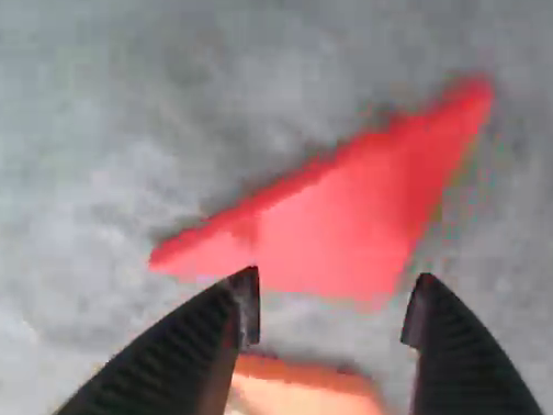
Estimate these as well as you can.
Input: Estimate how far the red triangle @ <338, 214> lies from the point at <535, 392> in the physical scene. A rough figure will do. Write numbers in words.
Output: Eleven centimetres.
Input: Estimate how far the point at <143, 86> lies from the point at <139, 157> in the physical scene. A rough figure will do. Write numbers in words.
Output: Two centimetres.
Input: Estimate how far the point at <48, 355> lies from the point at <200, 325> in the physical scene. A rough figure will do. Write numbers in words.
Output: Ten centimetres.
